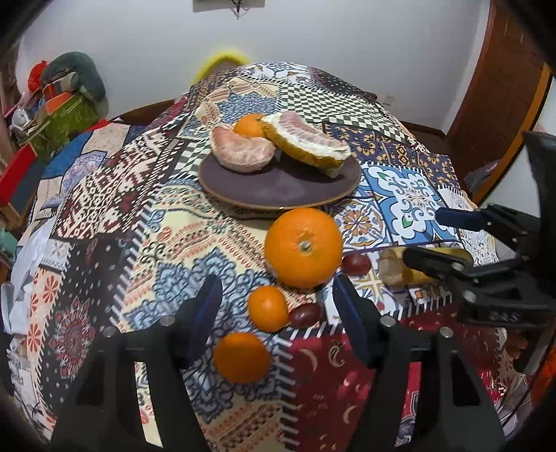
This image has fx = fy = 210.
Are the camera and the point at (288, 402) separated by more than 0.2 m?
no

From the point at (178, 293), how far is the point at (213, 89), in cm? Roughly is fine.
about 50 cm

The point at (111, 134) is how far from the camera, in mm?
about 592 mm

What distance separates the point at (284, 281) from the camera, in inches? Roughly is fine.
about 6 in

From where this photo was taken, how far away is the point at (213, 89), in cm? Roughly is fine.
about 45 cm

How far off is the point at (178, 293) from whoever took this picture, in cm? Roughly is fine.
about 15 cm

